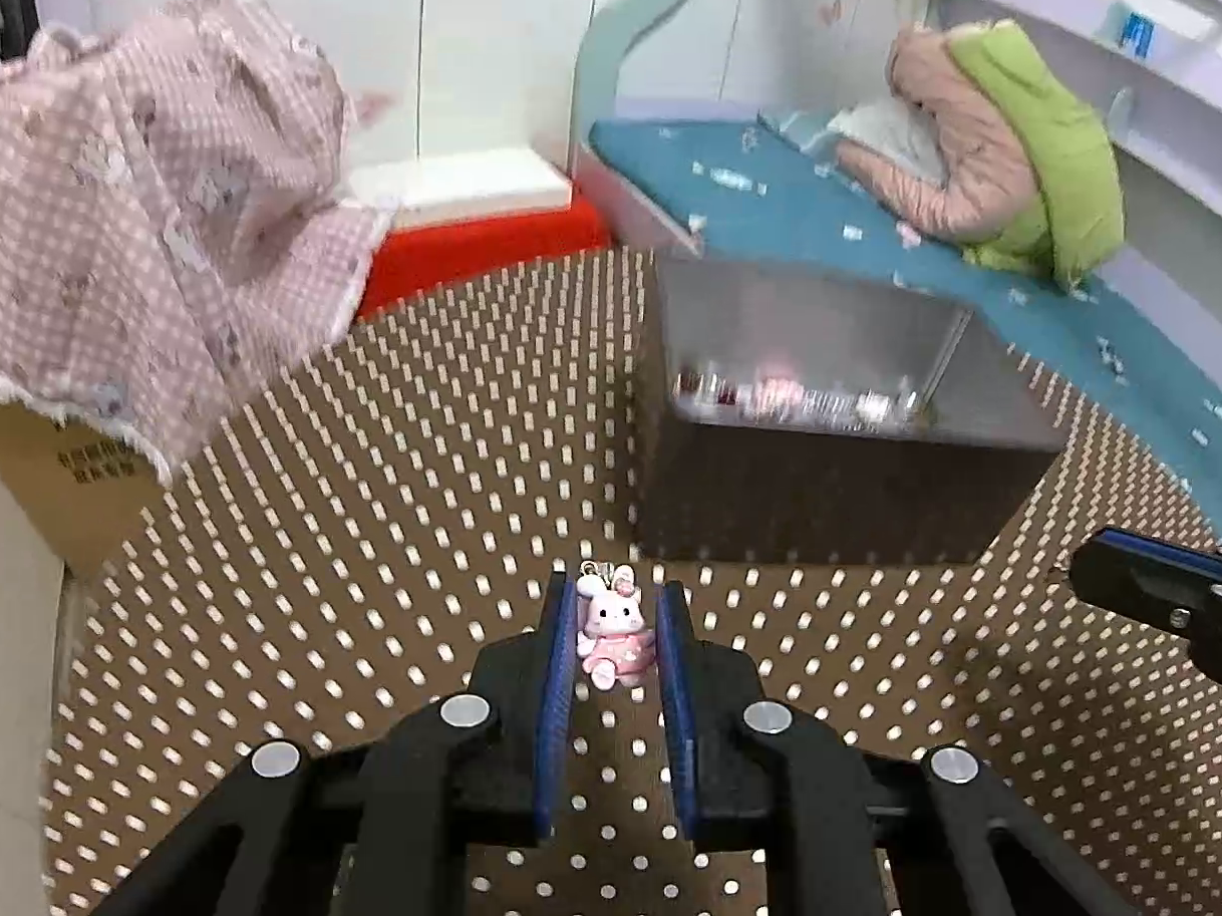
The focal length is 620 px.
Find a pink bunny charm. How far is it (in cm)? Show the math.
Location: (616, 640)
Opposite edges: (606, 583), (621, 683)
Size in the image = sqrt((621 - 606)^2 + (683 - 583)^2) = 101 px
True size ≈ 2.1 cm
Distance = focal length * true size / size in the image = 620 * 2.1 / 101 = 12.9 cm
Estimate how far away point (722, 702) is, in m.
0.084
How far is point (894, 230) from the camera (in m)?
1.165
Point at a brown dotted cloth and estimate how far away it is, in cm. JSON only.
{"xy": [382, 518], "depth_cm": 20.5}
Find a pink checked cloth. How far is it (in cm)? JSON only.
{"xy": [114, 233], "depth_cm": 45.9}
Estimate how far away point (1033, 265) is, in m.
1.118
